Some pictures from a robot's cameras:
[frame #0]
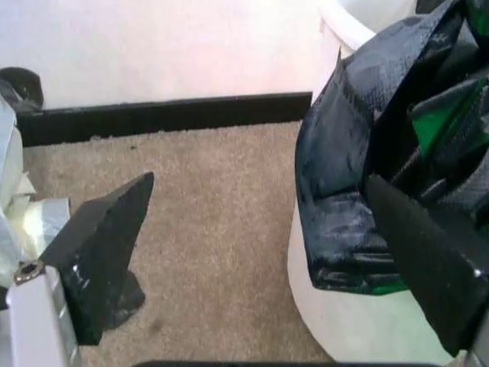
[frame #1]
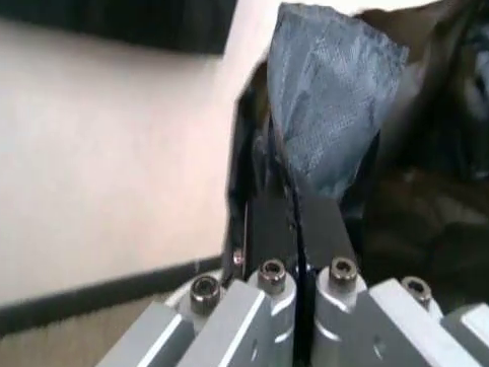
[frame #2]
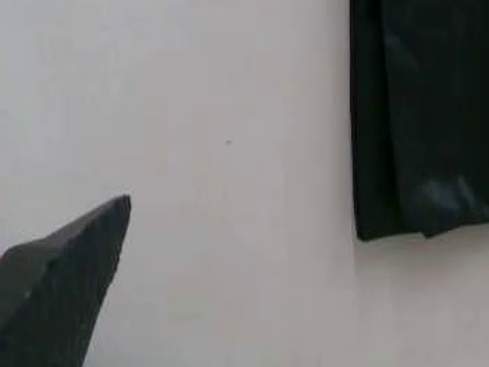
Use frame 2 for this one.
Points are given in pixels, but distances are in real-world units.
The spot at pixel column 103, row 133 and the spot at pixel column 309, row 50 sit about 9.2 inches from each other.
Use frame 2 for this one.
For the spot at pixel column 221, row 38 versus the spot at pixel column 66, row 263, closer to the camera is the spot at pixel column 66, row 263.
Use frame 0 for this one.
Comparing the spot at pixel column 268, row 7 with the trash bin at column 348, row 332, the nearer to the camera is the trash bin at column 348, row 332.
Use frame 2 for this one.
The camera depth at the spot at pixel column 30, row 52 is 19.5 inches.
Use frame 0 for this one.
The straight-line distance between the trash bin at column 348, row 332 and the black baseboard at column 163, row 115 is 16.7 inches.
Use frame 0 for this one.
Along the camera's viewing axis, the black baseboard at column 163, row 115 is 20.9 inches out.
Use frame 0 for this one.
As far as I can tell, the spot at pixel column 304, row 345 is 13.4 inches from the camera.
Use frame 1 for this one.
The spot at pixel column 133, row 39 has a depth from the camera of 15.4 inches.
